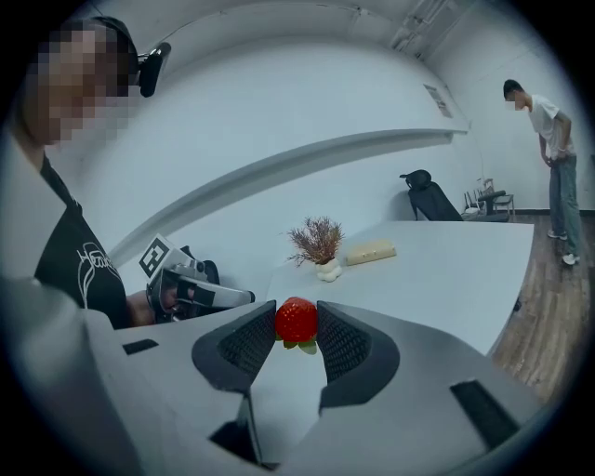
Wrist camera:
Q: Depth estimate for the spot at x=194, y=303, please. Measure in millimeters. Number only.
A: 156
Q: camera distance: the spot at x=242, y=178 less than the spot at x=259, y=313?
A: No.
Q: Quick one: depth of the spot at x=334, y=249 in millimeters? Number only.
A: 514
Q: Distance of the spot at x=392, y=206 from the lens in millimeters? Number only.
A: 1107
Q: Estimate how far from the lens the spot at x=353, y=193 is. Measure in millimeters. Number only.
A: 1062
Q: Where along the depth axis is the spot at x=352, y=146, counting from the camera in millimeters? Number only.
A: 1033
